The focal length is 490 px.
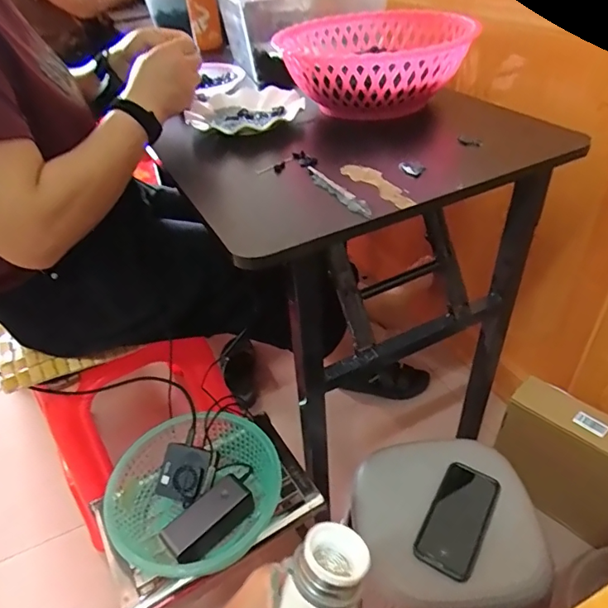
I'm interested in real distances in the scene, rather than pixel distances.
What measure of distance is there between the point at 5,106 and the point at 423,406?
1093 mm

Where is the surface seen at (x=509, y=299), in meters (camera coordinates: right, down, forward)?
(0.326, -0.007, 0.775)

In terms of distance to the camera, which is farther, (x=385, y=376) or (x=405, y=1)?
(x=405, y=1)

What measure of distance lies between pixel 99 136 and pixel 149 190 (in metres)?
0.314

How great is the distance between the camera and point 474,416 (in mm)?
969

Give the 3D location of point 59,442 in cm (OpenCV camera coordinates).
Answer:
(-46.1, 26.1, 90.3)

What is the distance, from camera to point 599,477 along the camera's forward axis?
84.1 cm

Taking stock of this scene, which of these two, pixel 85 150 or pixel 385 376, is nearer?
pixel 85 150

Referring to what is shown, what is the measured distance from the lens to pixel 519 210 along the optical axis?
0.686 metres

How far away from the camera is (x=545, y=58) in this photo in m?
1.577

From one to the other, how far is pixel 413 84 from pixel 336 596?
63.4cm

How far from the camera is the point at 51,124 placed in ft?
1.910

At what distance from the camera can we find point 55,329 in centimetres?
86.4

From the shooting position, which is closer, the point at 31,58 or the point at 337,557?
the point at 337,557

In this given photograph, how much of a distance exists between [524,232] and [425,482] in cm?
40.5

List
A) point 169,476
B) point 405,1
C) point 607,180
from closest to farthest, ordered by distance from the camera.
point 169,476 < point 607,180 < point 405,1

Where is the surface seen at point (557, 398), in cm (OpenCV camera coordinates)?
(47.7, 17.8, 91.8)

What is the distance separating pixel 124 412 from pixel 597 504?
1.223 meters

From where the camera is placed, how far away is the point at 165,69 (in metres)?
0.651

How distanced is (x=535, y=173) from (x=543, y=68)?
1.209 meters

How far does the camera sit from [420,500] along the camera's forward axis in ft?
2.392

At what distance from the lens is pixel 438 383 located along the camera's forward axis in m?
1.327

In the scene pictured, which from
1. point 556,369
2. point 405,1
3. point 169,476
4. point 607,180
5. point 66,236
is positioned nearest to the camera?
point 66,236
